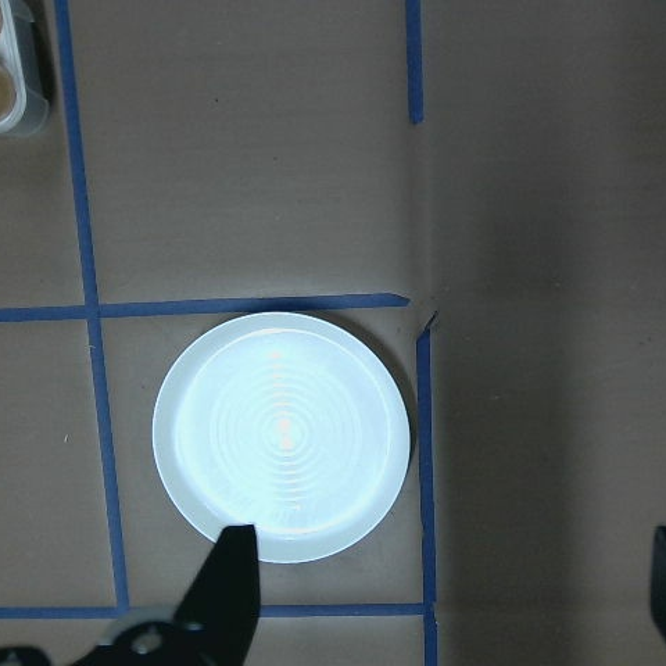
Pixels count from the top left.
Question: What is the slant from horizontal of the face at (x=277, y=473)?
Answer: 0 degrees

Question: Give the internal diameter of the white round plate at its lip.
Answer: 7 in

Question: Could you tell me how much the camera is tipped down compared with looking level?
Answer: 78 degrees

